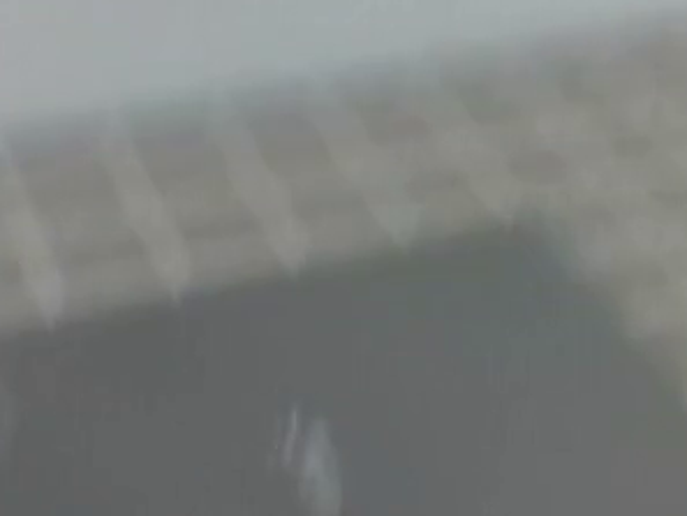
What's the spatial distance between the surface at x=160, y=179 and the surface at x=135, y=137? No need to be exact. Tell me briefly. 30 mm
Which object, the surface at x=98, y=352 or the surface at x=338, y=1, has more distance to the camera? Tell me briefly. The surface at x=338, y=1, by depth.
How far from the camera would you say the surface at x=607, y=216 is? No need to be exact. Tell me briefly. About 577 mm.
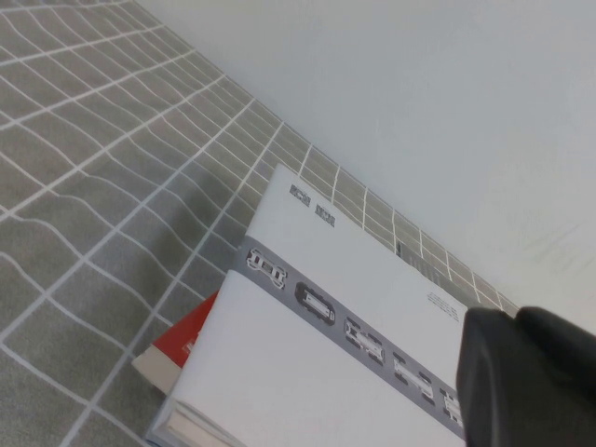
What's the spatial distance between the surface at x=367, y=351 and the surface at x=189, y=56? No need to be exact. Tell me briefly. 511 mm
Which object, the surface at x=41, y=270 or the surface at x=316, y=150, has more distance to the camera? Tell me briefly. The surface at x=316, y=150, by depth.
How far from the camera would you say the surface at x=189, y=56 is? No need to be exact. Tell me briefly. About 710 mm.
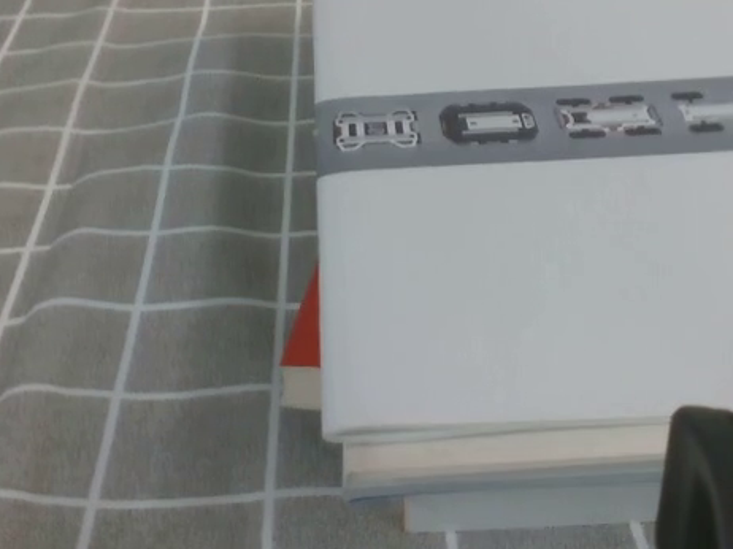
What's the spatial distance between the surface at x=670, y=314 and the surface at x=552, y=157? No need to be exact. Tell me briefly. 70 mm
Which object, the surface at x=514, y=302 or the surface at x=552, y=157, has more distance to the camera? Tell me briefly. The surface at x=552, y=157, by depth.
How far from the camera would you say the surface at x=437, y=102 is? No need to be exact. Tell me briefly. About 312 mm.
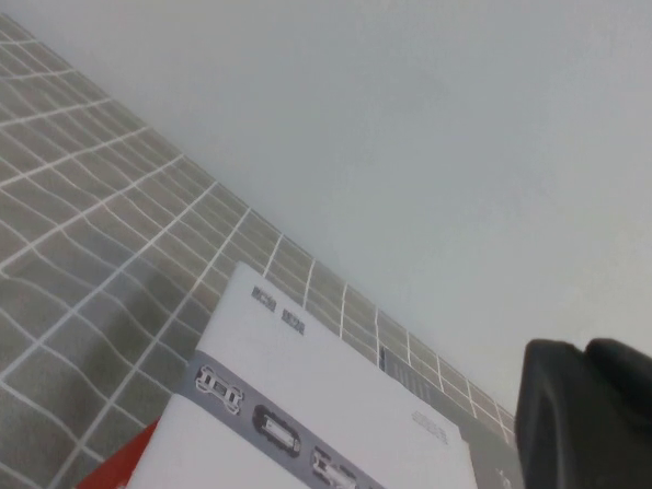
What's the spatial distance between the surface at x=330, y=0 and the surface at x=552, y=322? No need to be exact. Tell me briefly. 454 mm
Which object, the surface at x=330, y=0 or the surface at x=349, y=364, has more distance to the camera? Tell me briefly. The surface at x=330, y=0, by depth.
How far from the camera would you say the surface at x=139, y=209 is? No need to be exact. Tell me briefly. About 562 mm.
